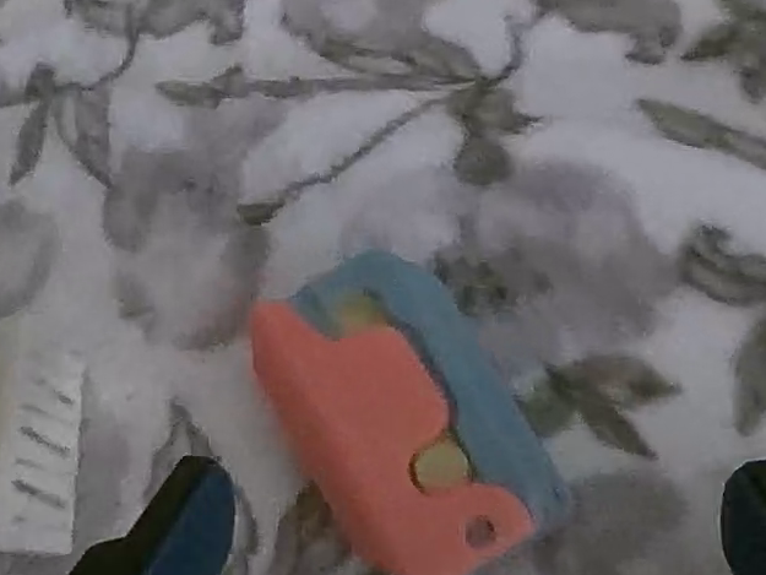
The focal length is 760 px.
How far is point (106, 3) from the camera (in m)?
0.24
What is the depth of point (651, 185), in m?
0.17
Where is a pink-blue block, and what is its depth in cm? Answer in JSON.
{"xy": [397, 428], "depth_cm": 14.5}
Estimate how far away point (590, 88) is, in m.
0.20
